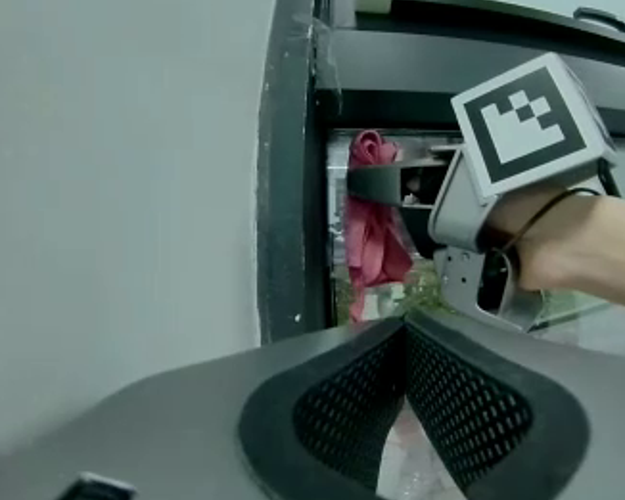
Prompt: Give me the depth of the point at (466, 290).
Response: I'd say 17.1 cm.

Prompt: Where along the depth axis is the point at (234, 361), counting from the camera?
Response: The point at (234, 361) sits about 8.9 cm away.

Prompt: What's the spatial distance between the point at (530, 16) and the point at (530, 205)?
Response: approx 21.5 cm

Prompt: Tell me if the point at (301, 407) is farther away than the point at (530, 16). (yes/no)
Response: No

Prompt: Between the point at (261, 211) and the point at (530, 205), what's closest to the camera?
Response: The point at (530, 205).

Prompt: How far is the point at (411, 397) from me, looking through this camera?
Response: Roughly 10.8 cm from the viewpoint.

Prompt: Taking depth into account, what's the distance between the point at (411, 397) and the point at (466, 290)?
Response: Looks like 9.2 cm.

